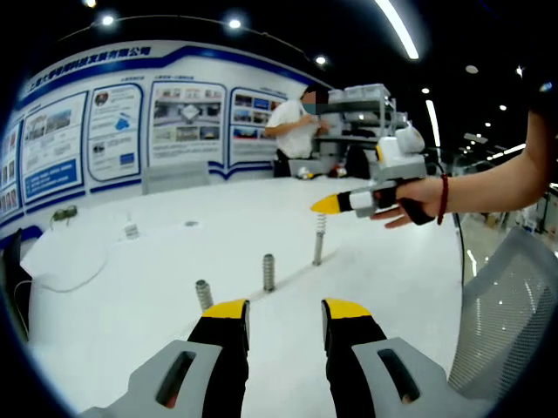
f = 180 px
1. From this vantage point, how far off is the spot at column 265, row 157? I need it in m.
2.61 meters
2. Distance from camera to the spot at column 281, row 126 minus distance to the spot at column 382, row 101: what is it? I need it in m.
-0.30 meters
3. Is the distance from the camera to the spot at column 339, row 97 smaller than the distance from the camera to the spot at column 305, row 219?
no
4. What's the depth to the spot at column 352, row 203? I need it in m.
0.24 meters
